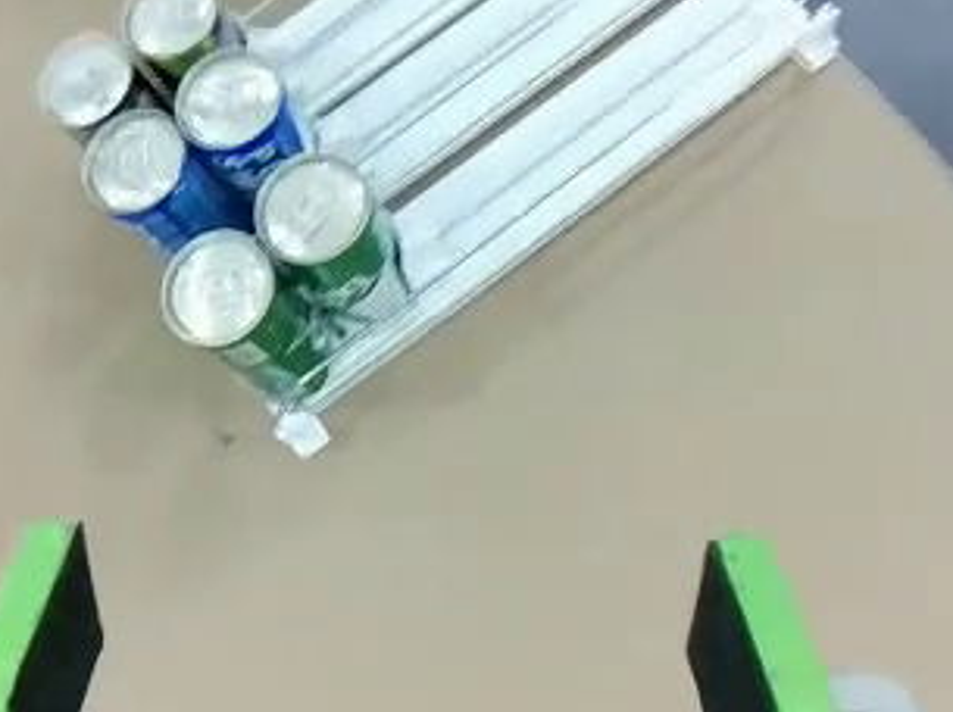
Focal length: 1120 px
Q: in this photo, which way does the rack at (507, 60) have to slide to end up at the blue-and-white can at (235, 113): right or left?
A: left
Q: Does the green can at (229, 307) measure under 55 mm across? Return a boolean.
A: true
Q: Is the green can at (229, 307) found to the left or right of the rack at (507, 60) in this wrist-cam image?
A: left
